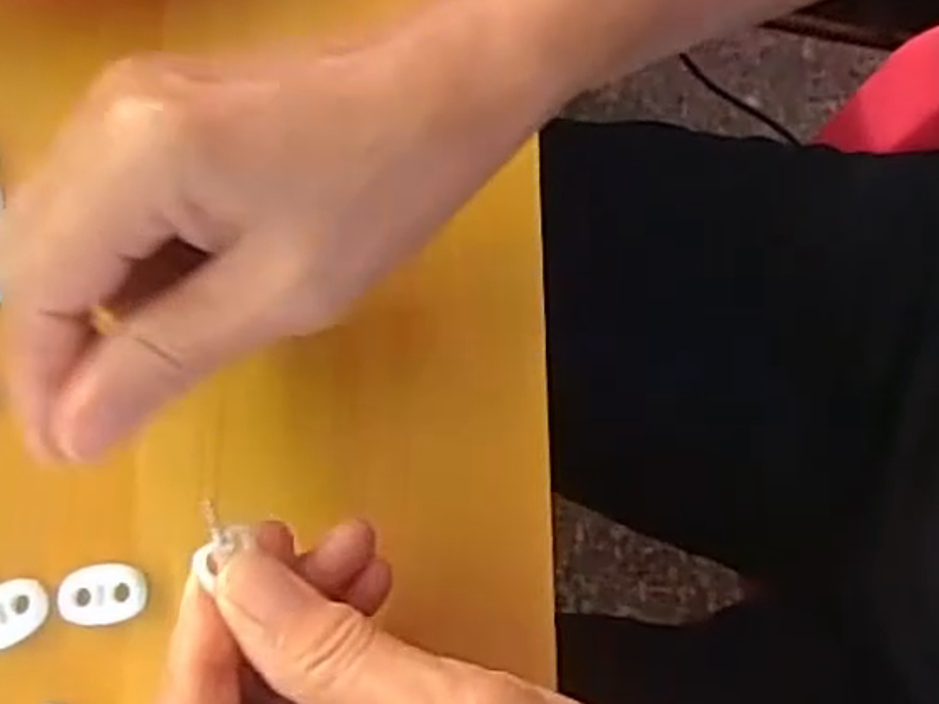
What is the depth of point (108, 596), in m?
0.29
